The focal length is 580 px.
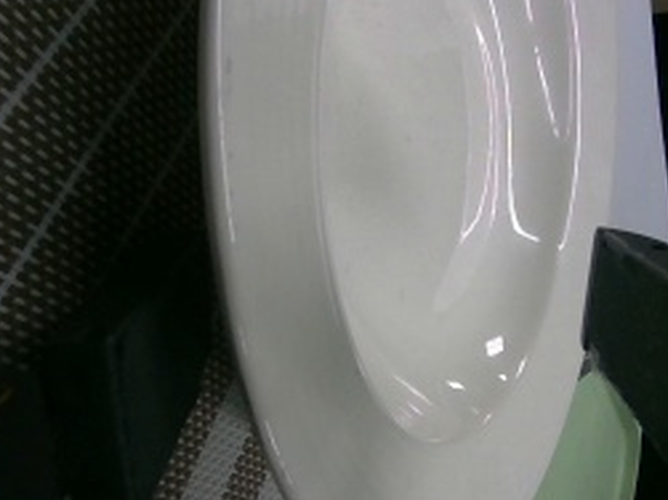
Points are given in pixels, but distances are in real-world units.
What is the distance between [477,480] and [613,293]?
0.083m

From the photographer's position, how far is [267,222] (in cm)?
7.3

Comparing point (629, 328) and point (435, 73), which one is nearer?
point (629, 328)

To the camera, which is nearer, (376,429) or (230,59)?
(230,59)

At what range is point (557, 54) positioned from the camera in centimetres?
20.2

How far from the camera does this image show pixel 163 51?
0.094m

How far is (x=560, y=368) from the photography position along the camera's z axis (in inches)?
8.09

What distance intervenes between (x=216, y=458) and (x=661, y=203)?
0.656 m

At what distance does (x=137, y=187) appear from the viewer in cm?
9.4

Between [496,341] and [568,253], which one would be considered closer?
[496,341]

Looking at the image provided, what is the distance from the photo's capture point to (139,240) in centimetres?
9.0

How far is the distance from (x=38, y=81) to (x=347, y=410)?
6.8 centimetres

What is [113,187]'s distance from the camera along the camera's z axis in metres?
0.090

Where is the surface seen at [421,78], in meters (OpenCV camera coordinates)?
(0.024, -0.047, 0.155)

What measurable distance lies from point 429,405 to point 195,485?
6.5 cm

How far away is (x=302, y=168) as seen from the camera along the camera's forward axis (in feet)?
0.266

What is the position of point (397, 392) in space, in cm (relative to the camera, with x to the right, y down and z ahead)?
(1.6, 3.5, 14.2)

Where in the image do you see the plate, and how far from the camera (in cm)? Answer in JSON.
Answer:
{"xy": [416, 174], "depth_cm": 16.0}
